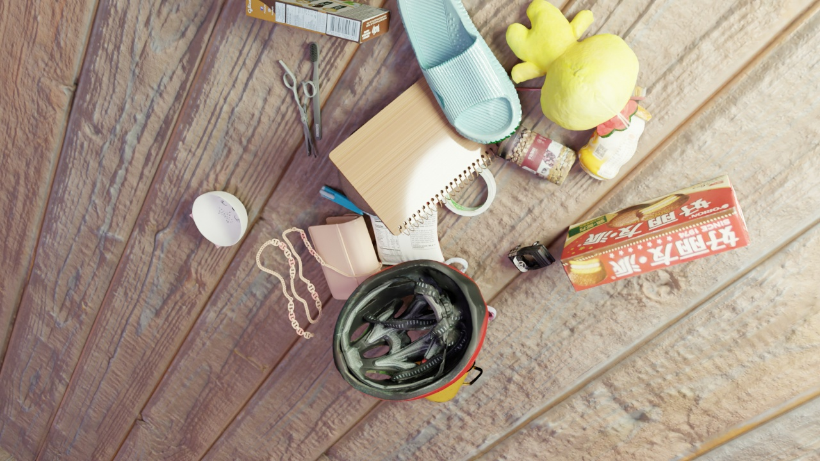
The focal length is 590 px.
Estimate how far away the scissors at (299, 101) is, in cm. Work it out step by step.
Edges: (282, 60), (314, 156)
Physical size parallel to the image plane ≈ 17.5 cm
Size in pixels = √((314 − 282)² + (156 − 60)²) = 101 px
Depth = focal length × physical size / size in pixels = 590 × 17.5 / 101 = 102.2 cm
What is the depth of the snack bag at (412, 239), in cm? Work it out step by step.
Edges: (375, 242), (437, 235)
Physical size parallel to the image plane ≈ 10.9 cm
Size in pixels = √((437 − 375)² + (242 − 235)²) = 62 px
Depth = focal length × physical size / size in pixels = 590 × 10.9 / 62 = 103.7 cm
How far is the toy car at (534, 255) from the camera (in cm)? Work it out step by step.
Edges: (510, 261), (549, 252)
Physical size parallel to the image plane ≈ 6.4 cm
Size in pixels = √((549 − 510)² + (261 − 252)²) = 40 px
Depth = focal length × physical size / size in pixels = 590 × 6.4 / 40 = 94.4 cm
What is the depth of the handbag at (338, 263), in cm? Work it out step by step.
Edges: (265, 272), (363, 216)
Physical size parallel to the image plane ≈ 19.9 cm
Size in pixels = √((363 − 265)² + (272 − 216)²) = 113 px
Depth = focal length × physical size / size in pixels = 590 × 19.9 / 113 = 103.9 cm
